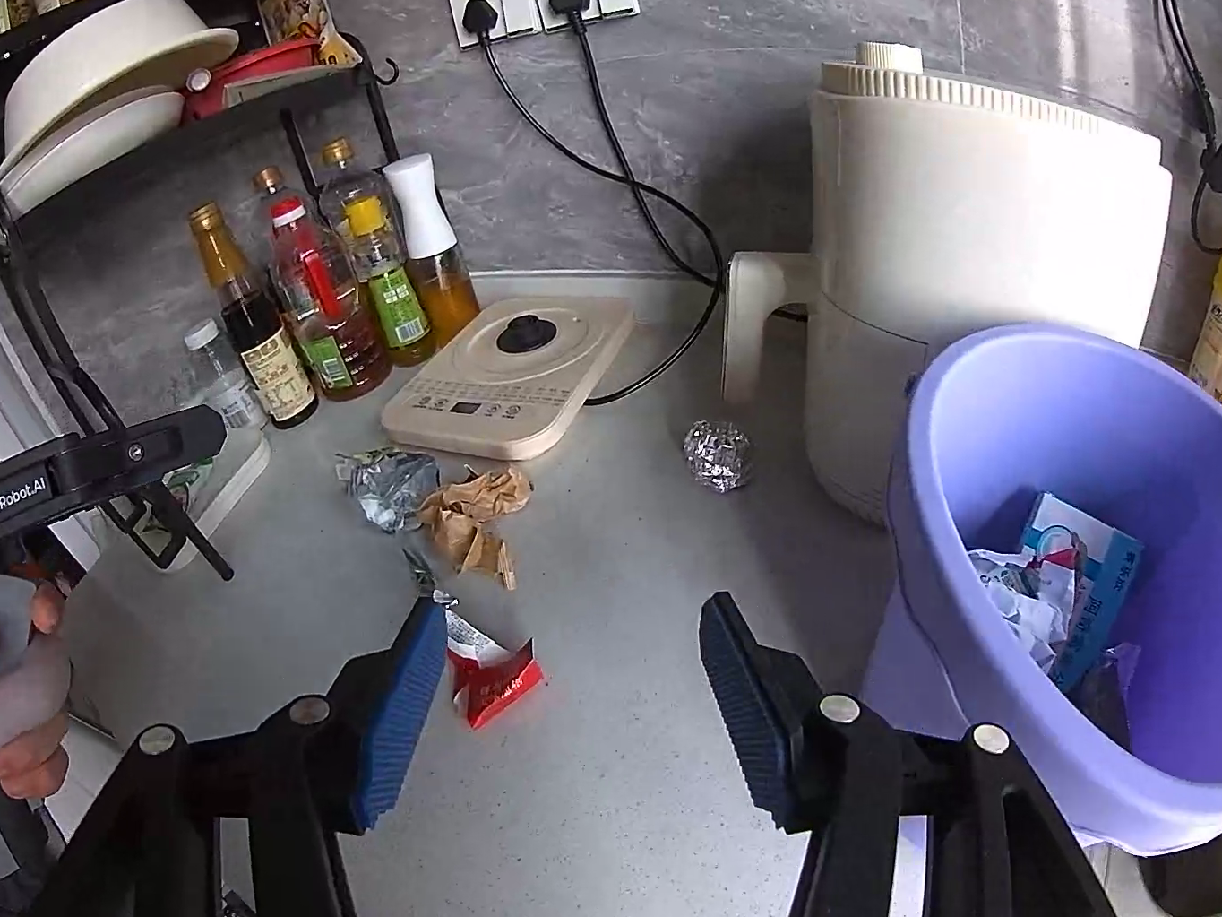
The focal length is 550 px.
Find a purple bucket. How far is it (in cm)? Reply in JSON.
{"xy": [951, 653], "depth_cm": 9.3}
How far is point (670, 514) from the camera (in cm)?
34.4
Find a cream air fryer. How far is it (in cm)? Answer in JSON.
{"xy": [973, 250], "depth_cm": 16.9}
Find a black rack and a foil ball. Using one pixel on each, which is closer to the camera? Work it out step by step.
Black rack: at (185, 140), depth ≈ 29.2 cm
Foil ball: at (716, 457), depth ≈ 33.5 cm
Compare the depths: 29.2 < 33.5
Closer to the camera: black rack
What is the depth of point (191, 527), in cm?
33.7
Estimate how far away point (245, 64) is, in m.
0.316
